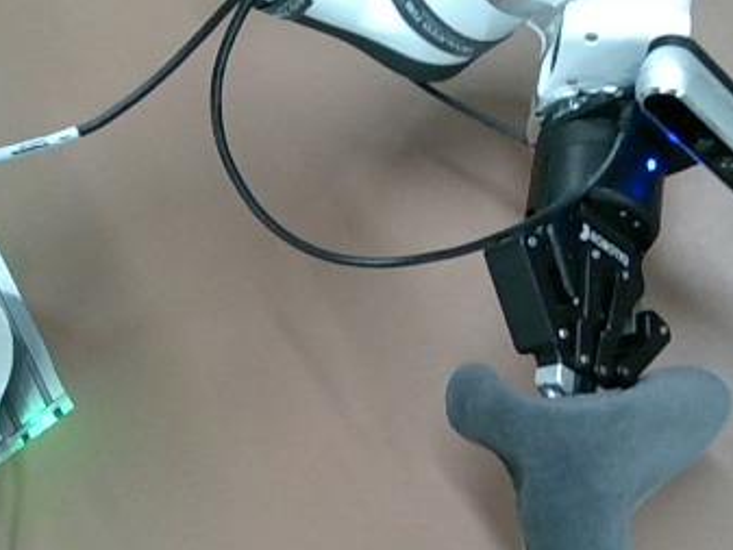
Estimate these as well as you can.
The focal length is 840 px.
From where the camera is, is the point at column 568, row 475 the more distant one compared to the point at column 11, row 301? True or false?
false

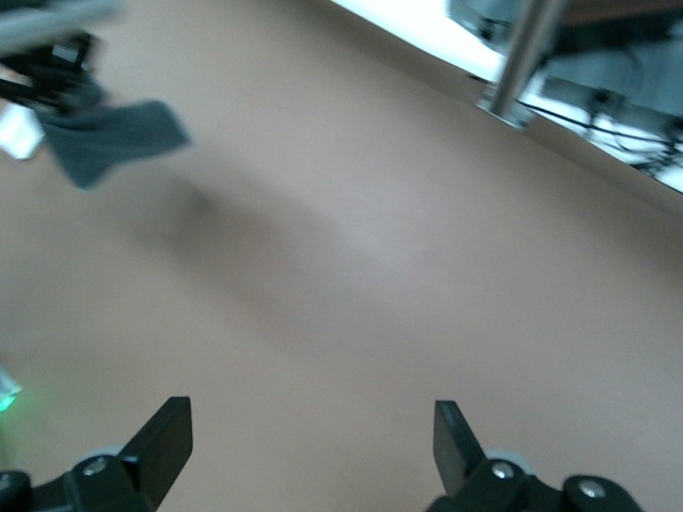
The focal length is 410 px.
From where the camera is, is the point at column 41, row 422 the more distant one compared to the point at column 174, row 414? True or false?
true

